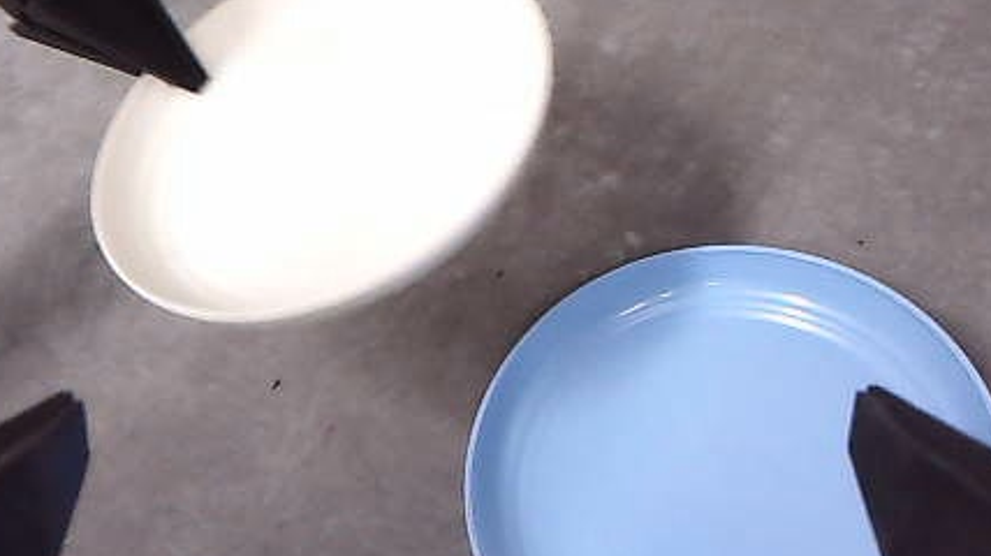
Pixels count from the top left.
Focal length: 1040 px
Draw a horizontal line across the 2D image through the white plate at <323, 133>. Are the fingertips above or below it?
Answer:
below
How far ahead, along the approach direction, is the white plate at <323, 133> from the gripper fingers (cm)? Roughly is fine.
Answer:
roughly 30 cm
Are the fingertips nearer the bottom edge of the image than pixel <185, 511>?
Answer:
no
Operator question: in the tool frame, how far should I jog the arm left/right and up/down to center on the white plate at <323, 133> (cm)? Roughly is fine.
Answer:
6 cm left, then 7 cm down
